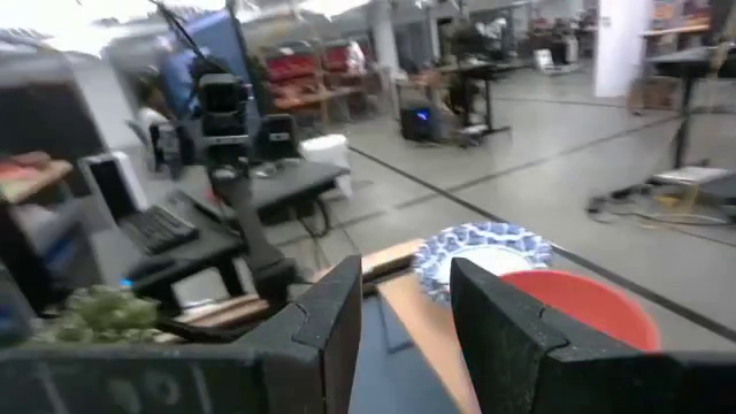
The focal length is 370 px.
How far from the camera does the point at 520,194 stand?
10.457 ft

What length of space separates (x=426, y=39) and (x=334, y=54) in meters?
1.319

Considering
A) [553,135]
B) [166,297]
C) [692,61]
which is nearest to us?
[166,297]

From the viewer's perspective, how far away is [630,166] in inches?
129.21

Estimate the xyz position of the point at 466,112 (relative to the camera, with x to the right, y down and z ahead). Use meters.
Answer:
(1.224, -1.215, 4.684)

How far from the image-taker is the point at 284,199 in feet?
4.702

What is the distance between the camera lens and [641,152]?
3522 millimetres

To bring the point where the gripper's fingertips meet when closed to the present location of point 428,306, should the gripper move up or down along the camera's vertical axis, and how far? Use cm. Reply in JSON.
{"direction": "down", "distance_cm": 12.9}

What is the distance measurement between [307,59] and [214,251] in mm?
4296

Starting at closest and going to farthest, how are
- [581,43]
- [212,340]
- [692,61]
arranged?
1. [212,340]
2. [692,61]
3. [581,43]

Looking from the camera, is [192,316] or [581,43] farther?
[581,43]

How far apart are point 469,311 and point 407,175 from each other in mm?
4074

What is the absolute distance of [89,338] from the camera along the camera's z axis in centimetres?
58.4

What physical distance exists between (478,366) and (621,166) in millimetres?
3964

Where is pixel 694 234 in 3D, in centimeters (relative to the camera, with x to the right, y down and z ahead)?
(198.2, 15.5, 224.7)

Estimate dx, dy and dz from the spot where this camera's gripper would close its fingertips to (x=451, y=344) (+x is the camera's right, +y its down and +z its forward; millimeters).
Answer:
(95, 156, 369)

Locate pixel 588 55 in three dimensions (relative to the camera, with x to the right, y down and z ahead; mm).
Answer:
(3134, -2186, 5277)

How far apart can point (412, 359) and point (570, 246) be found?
6.671ft

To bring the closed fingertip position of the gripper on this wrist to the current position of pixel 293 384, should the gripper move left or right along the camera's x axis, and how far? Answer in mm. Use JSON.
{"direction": "left", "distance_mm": 20}

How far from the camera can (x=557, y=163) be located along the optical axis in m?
3.680

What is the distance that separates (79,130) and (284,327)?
4.451m

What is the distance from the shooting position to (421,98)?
16.186 ft

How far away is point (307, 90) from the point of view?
505.9 centimetres

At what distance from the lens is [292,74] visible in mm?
4961

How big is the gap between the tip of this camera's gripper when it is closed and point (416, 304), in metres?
0.482

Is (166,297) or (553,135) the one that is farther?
(553,135)

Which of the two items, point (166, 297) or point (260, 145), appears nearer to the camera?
point (260, 145)
